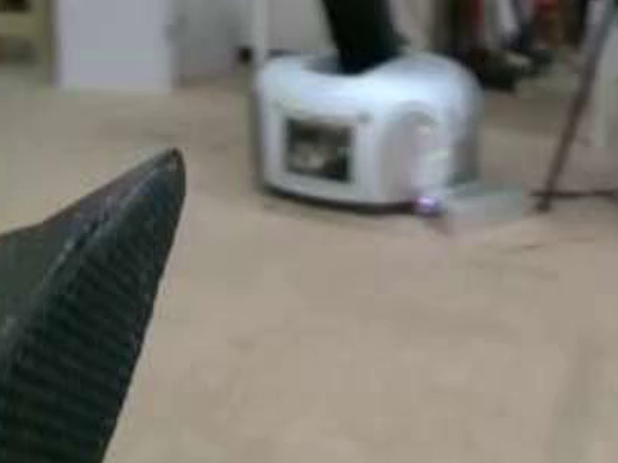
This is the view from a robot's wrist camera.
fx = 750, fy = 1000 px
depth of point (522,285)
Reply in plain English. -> The depth is 1.22 m.
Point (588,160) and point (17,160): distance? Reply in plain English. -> The distance is about 1.34 m.
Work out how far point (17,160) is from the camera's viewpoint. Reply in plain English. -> Estimated at 1.78 m.
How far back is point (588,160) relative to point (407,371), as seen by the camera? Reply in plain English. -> Close to 0.81 m.
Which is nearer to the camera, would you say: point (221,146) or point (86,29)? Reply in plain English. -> Point (221,146) is in front.
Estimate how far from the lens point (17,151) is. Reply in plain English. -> It's 1.82 m away.
